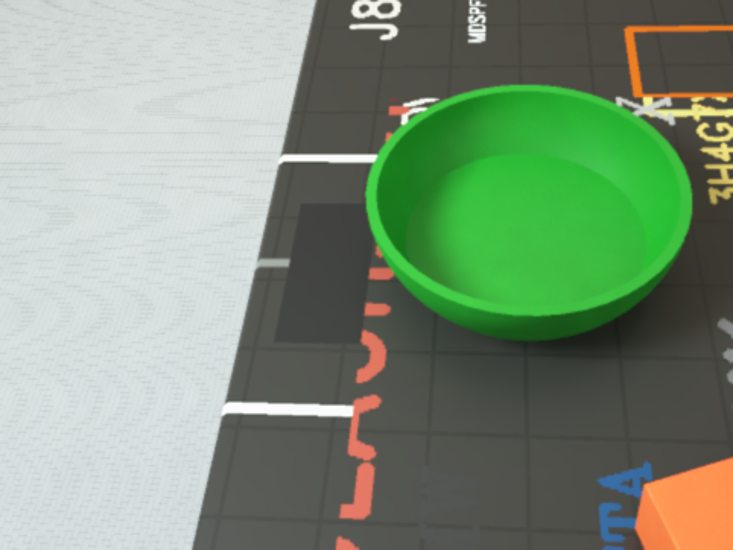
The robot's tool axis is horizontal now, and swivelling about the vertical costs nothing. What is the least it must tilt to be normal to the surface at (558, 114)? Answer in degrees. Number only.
15

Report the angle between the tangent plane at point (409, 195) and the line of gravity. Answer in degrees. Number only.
30

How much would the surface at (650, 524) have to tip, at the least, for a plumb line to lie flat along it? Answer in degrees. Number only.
0

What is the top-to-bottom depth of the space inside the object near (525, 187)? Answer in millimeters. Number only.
25

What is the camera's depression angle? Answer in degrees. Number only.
50

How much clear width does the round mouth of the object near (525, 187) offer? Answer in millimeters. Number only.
106

